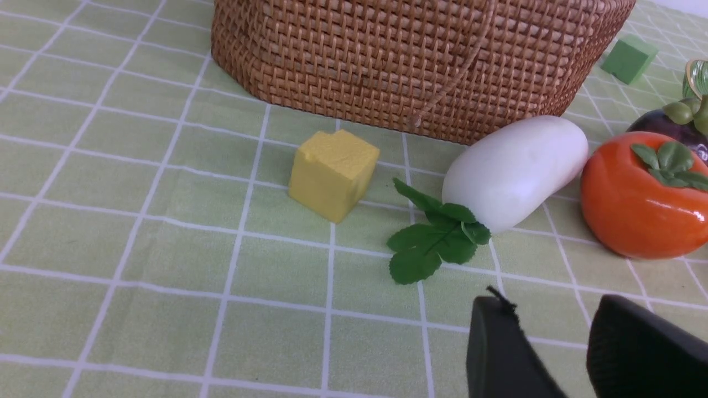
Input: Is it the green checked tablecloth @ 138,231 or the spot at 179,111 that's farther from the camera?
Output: spot at 179,111
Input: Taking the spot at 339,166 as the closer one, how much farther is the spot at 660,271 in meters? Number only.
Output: 0.087
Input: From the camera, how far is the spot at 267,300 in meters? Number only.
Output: 0.231
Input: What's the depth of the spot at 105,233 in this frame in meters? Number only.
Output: 0.231
